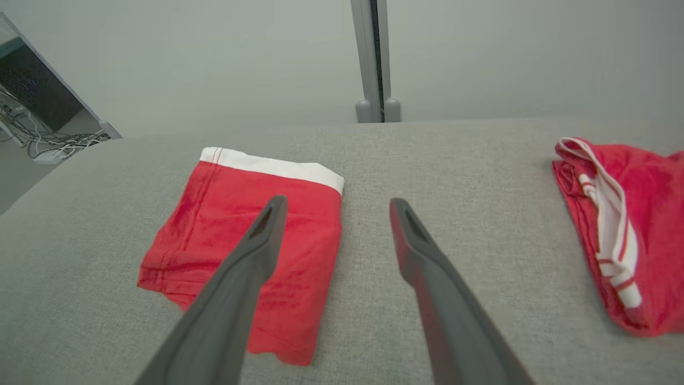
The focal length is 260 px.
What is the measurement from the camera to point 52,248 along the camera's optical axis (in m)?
0.318

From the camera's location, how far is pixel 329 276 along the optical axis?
0.205 meters

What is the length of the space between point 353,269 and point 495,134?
0.243m

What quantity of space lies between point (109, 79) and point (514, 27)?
3.508ft

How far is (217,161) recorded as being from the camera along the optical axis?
0.260 meters

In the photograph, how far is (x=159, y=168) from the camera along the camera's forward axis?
1.313 feet

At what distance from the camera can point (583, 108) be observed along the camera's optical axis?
539mm

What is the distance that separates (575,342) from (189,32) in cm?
82.5

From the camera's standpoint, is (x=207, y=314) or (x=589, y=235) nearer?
(x=207, y=314)

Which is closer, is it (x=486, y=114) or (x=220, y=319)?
(x=220, y=319)

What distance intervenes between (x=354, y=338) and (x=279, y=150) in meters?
0.263

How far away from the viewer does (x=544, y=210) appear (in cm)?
22.9

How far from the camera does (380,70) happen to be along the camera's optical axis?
603 mm

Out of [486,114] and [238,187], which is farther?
[486,114]

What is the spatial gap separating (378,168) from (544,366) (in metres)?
0.217

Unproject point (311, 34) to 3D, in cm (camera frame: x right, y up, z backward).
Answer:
(-6.2, 33.2, -55.4)

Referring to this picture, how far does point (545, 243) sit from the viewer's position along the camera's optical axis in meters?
0.209

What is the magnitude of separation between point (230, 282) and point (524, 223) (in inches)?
9.59

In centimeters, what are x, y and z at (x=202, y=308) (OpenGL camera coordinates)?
(-3.3, -2.8, -6.1)

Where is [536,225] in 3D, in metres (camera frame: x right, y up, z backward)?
(0.167, -0.031, -0.220)

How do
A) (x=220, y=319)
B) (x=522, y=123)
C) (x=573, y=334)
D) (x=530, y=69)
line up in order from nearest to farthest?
(x=220, y=319) < (x=573, y=334) < (x=522, y=123) < (x=530, y=69)

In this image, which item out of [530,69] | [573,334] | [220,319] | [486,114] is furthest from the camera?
[486,114]

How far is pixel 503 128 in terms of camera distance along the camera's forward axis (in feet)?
1.073
